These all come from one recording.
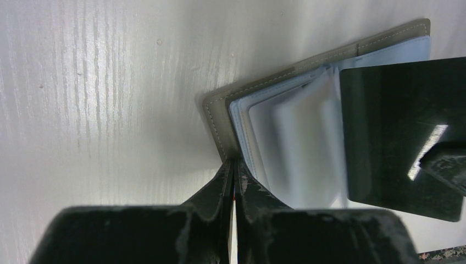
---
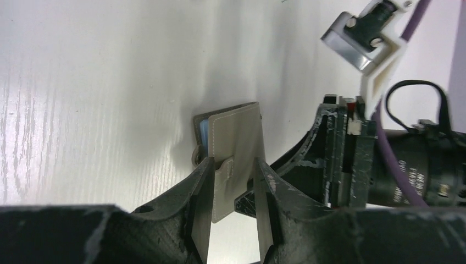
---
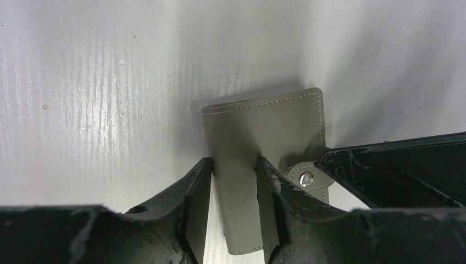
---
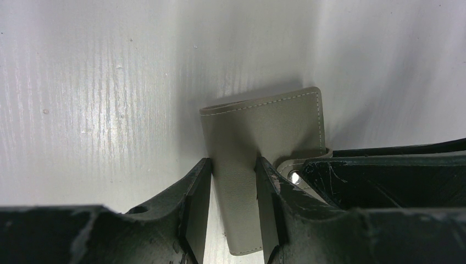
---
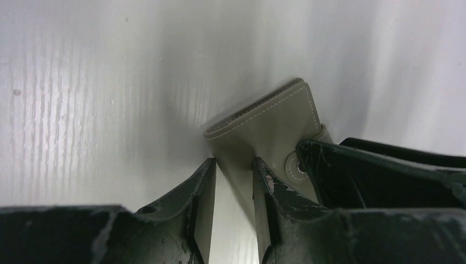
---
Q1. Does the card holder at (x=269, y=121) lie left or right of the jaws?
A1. Right

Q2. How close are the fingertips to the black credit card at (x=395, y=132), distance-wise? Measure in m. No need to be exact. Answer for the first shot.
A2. 0.09 meters

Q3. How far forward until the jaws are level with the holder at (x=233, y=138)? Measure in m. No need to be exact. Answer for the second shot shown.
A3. 0.05 meters

